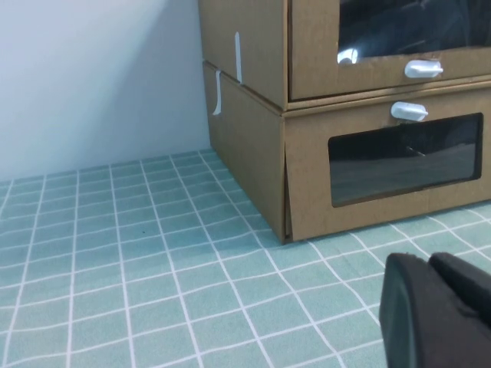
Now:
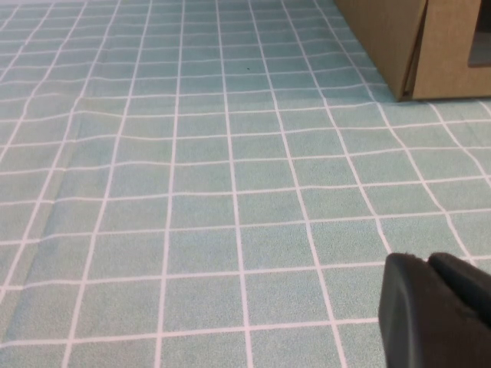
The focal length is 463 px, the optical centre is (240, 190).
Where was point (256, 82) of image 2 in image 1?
[152, 245]
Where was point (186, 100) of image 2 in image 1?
[82, 276]
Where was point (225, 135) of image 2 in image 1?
[123, 308]
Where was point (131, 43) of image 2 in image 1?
[25, 224]
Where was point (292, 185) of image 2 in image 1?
[193, 352]
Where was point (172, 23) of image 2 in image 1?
[66, 196]
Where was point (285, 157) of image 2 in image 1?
[184, 321]
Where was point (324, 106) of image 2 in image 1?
[217, 260]
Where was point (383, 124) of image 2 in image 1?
[273, 269]
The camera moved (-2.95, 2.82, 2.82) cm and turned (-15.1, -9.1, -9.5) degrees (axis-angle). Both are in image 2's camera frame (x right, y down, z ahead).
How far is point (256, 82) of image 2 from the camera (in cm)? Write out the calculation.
Match in image 1: (152, 245)
Lens distortion: small
Corrected for the turn = (152, 245) rotated by (15.1, 9.1, 9.5) degrees = (229, 114)
Disparity in y = 114 - 82 = 32 px
Pixels from centre = 114 - 190 = -76 px
Depth = (focal length * move down - pixels from centre * move ahead) / disparity = (463 * 2.82 - (-76) * 2.82) / 32 = (1305.66 - (-214.32)) / 32 = 1519.98 / 32 = 47.5 cm
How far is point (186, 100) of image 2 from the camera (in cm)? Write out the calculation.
Match in image 1: (82, 276)
Lens distortion: small
Corrected for the turn = (82, 276) rotated by (15.1, 9.1, 9.5) degrees = (160, 132)
Disparity in y = 132 - 100 = 32 px
Pixels from centre = 132 - 190 = -58 px
Depth = (focal length * move down - pixels from centre * move ahead) / disparity = (463 * 2.82 - (-58) * 2.82) / 32 = (1305.66 - (-163.56)) / 32 = 1469.22 / 32 = 45.9 cm
